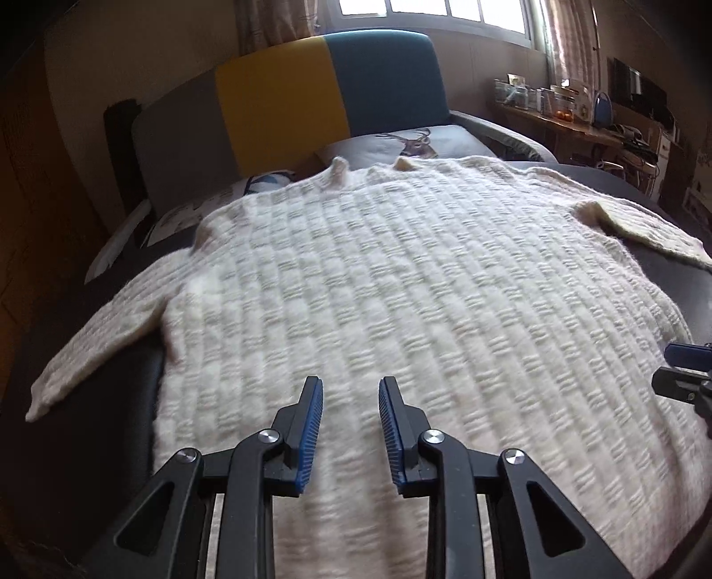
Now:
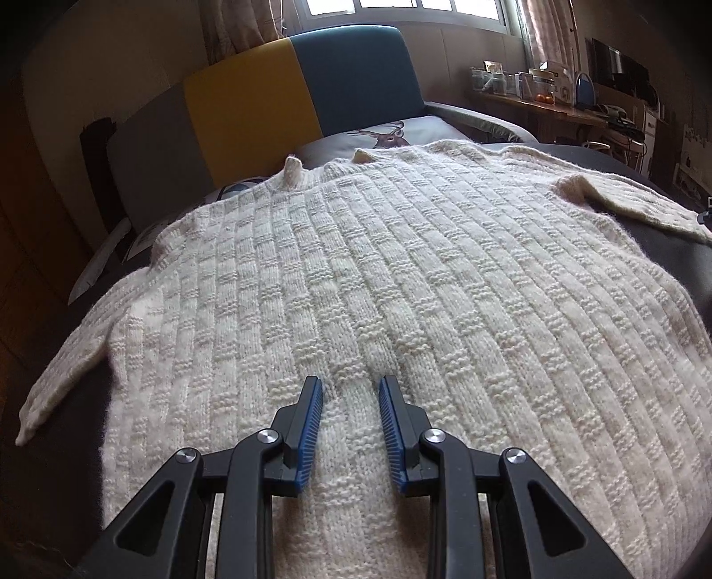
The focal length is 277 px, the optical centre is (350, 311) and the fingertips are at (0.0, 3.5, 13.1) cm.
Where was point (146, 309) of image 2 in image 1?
[202, 287]
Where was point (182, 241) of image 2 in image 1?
[231, 226]
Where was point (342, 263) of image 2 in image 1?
[401, 261]
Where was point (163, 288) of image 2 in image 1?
[217, 269]
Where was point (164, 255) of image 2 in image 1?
[213, 238]
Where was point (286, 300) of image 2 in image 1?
[351, 290]
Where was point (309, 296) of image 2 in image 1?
[374, 287]
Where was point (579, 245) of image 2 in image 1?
[591, 263]
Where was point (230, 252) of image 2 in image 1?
[287, 241]
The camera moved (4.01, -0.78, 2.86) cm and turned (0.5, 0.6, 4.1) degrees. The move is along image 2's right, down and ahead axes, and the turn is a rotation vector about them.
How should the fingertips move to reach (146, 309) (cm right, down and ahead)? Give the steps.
In image 1: (202, 287)
Lens distortion: too large to triangulate
Estimated depth ≈ 18.6 cm
Right of the camera ≈ -17.2 cm
Down from the camera ≈ -0.1 cm
Offset = (right, down, depth) − fingertips = (-17.2, -0.1, 18.6) − (0.0, 3.5, 13.1) = (-17.2, -3.6, 5.5) cm
If I closed now, would that point be between the fingertips? no
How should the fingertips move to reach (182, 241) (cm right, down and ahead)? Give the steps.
In image 1: (231, 226)
Lens distortion: too large to triangulate
Estimated depth ≈ 26.3 cm
Right of the camera ≈ -19.0 cm
Down from the camera ≈ -7.9 cm
Offset = (right, down, depth) − fingertips = (-19.0, -7.9, 26.3) − (0.0, 3.5, 13.1) = (-19.0, -11.4, 13.2) cm
If I closed now, would that point be between the fingertips? no
